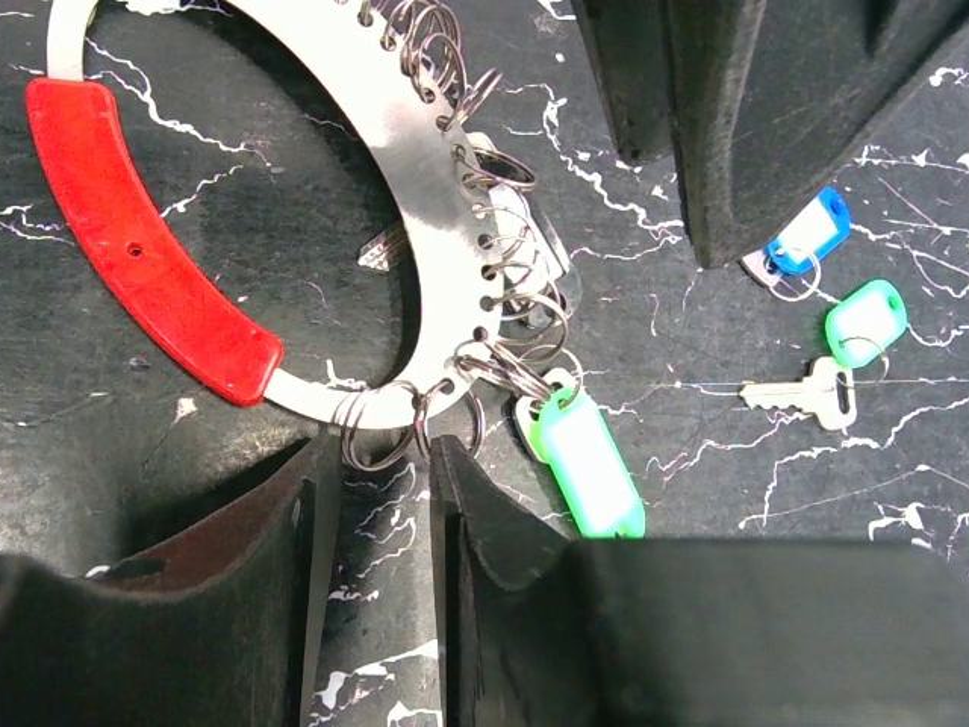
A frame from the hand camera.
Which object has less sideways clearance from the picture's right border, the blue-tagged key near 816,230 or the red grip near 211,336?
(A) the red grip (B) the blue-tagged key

(B) the blue-tagged key

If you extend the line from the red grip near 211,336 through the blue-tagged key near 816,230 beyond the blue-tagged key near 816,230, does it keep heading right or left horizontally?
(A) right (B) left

(A) right

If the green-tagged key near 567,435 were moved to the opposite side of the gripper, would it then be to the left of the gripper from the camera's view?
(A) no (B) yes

(B) yes

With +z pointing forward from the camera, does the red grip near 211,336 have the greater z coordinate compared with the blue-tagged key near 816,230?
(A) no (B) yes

(A) no

